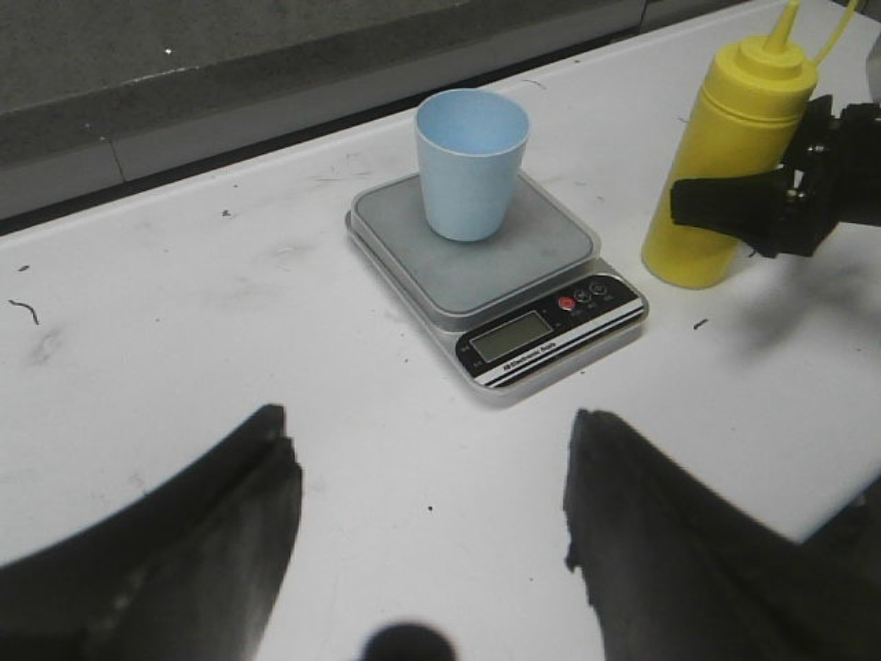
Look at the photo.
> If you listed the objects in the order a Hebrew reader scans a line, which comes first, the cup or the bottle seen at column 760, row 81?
the bottle
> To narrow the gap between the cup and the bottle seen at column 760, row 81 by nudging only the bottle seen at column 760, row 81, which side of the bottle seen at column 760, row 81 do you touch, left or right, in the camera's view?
right
